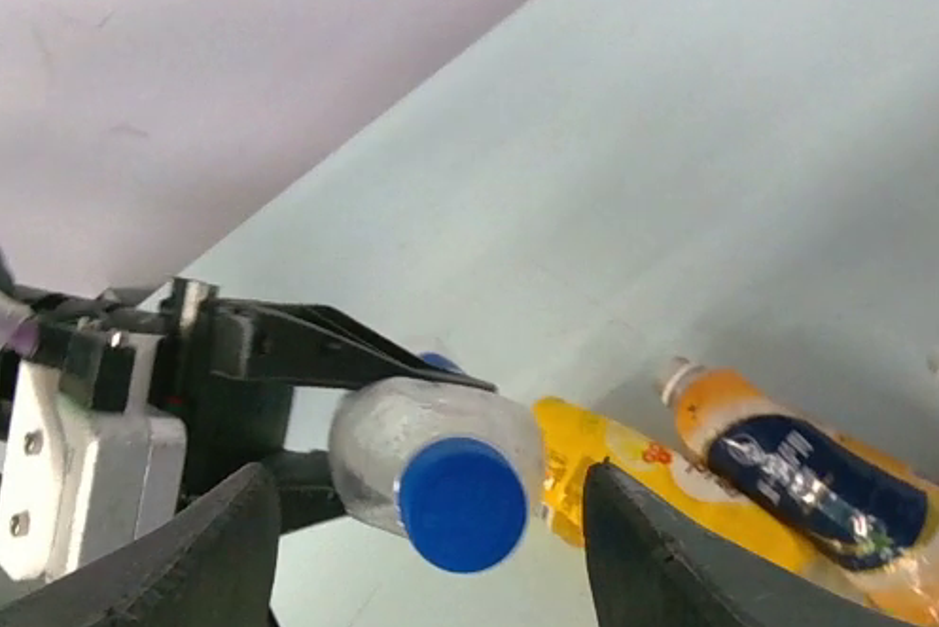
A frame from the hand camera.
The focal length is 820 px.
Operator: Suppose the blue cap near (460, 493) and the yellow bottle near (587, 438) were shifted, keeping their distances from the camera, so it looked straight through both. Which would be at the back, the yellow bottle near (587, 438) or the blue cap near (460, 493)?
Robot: The yellow bottle
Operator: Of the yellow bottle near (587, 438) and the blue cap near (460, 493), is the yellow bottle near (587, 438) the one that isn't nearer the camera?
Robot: Yes
